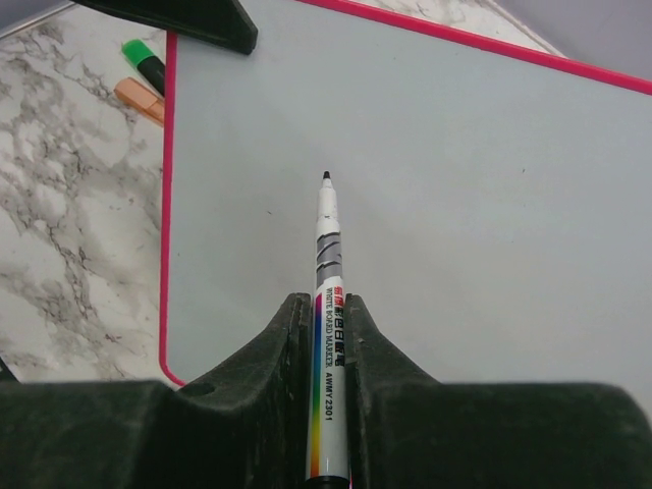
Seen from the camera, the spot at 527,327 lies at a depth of 0.29 m.
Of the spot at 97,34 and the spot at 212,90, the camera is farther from the spot at 97,34.
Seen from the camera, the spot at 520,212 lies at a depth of 0.26 m.
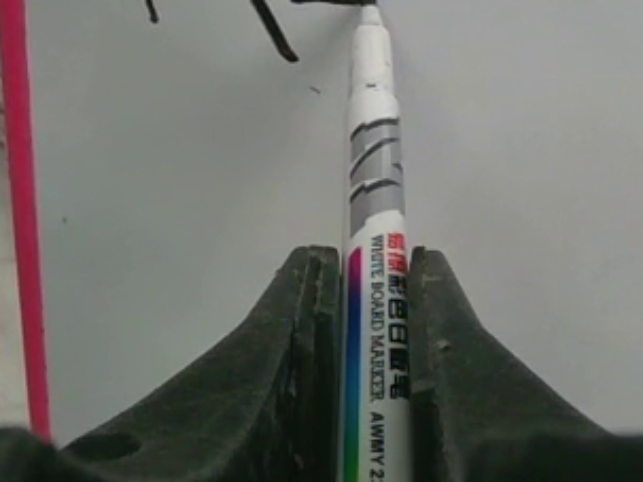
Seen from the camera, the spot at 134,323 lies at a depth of 0.26 m.
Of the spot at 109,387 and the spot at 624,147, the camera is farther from the spot at 109,387.
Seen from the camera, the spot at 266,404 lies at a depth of 0.09 m.
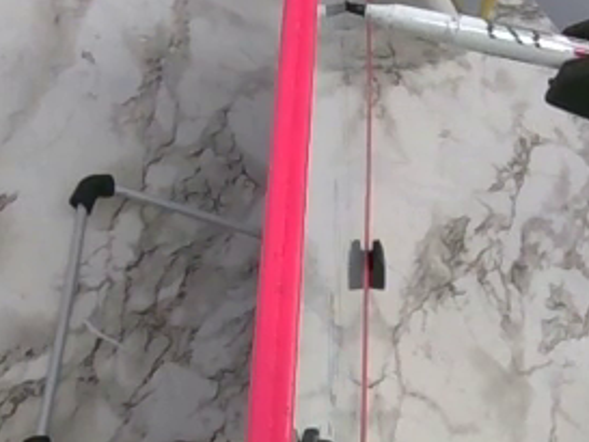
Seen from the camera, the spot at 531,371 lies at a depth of 0.58 m.
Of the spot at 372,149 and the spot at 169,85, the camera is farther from the spot at 372,149.
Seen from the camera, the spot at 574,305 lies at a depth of 0.64 m.
